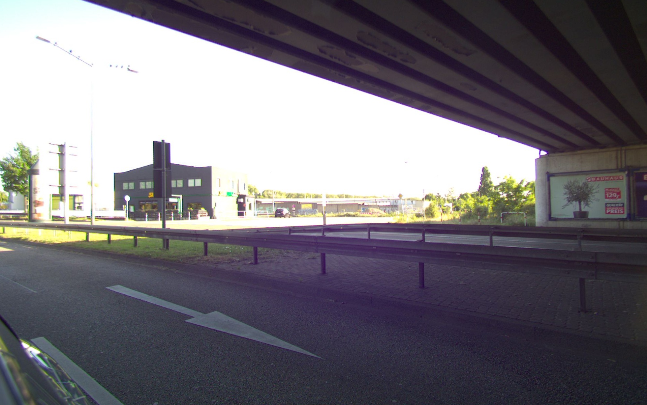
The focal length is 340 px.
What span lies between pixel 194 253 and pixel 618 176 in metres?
22.7

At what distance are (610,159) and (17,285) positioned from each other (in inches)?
1034

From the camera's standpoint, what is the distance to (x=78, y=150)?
21.8 metres

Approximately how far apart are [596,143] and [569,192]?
3.11 meters

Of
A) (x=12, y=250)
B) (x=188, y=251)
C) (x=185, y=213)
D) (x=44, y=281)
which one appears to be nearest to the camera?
(x=44, y=281)

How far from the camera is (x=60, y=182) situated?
822 inches

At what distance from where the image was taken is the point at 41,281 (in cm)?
704

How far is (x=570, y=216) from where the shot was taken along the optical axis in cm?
2036

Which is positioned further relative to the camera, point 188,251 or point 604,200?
point 604,200

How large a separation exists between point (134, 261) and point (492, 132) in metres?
16.1

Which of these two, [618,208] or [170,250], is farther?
[618,208]

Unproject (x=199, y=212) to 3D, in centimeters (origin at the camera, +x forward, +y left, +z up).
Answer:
(4505, 1596, -144)

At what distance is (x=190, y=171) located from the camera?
160 ft

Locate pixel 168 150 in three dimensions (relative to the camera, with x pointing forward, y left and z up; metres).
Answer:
(11.28, 5.02, 1.67)

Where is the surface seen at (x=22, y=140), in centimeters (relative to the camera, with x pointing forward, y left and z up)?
(4329, 3815, 765)

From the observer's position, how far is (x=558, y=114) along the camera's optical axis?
13.5 m

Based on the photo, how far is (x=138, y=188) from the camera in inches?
2029

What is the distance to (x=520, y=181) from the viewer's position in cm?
4863

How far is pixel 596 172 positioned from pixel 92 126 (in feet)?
95.9

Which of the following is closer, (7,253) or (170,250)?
(170,250)

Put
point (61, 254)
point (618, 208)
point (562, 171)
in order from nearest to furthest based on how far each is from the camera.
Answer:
point (61, 254) < point (618, 208) < point (562, 171)

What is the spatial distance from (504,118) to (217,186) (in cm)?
4210

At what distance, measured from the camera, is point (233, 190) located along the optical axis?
5344cm
